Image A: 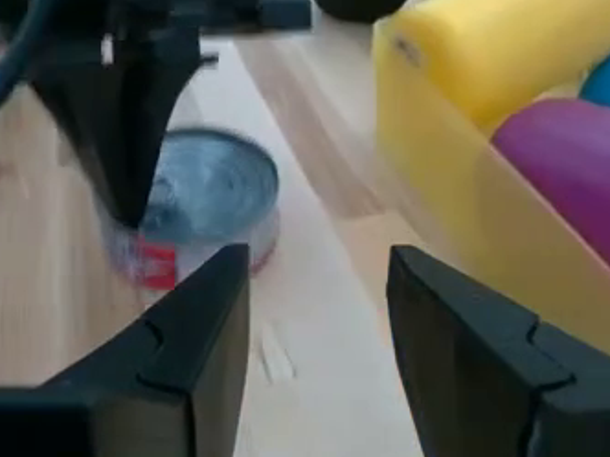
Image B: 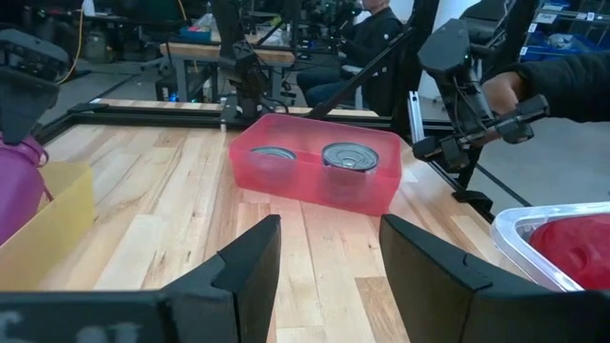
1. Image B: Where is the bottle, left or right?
left
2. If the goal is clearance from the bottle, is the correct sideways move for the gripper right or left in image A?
left
